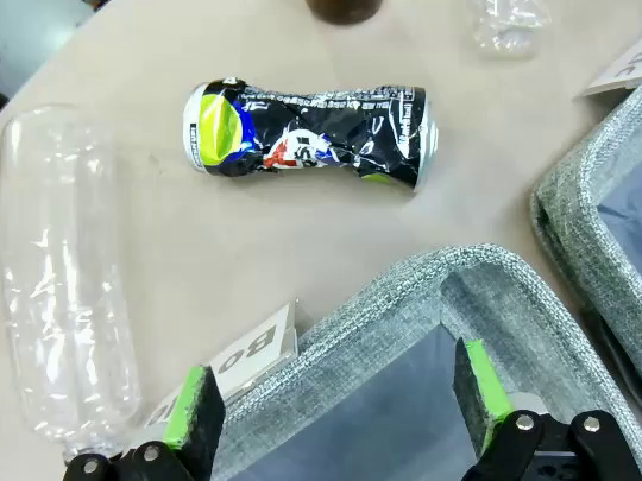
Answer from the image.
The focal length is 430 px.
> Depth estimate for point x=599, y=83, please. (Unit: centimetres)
22.4 cm
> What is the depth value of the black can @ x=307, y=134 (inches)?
8.4 in
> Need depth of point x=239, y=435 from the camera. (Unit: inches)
9.3 in
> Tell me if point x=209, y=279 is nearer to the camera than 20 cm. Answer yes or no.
No
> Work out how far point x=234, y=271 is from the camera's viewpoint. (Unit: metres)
0.259 m
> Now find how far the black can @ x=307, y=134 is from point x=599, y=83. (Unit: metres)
0.193 m
